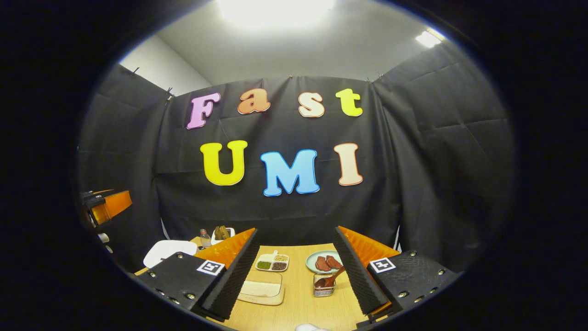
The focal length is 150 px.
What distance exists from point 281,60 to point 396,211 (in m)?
2.432

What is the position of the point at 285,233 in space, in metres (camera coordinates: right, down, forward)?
(-0.065, 0.470, 0.861)

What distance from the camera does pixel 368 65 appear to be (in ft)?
4.563

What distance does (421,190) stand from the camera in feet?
2.101

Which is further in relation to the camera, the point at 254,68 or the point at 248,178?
the point at 254,68

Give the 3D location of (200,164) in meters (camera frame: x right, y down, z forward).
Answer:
(-0.624, -0.029, 0.834)

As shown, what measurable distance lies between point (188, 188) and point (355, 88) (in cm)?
156.0

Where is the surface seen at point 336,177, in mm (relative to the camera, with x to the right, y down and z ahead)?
(263, 61, 906)

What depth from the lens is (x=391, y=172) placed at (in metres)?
0.871

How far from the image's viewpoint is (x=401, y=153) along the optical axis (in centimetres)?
80.2

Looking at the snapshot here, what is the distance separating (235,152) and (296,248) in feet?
2.422

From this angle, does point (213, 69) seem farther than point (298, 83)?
Yes

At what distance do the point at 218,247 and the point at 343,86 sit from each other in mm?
1331

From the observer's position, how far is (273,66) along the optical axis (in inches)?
68.09

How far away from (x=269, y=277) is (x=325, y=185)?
2.201 ft

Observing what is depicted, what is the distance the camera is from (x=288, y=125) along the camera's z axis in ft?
3.019

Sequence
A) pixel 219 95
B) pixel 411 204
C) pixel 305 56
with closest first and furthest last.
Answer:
1. pixel 411 204
2. pixel 219 95
3. pixel 305 56

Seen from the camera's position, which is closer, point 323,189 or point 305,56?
point 323,189

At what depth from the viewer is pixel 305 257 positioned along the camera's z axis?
0.627 m

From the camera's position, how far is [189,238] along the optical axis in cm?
77.4

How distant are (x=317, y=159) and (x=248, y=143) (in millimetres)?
443

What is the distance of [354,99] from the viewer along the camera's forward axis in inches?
38.79

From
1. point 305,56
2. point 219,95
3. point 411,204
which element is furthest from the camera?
point 305,56
